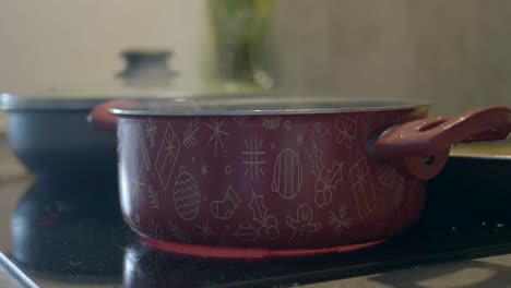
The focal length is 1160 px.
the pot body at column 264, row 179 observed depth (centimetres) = 75.6
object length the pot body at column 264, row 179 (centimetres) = 20.0
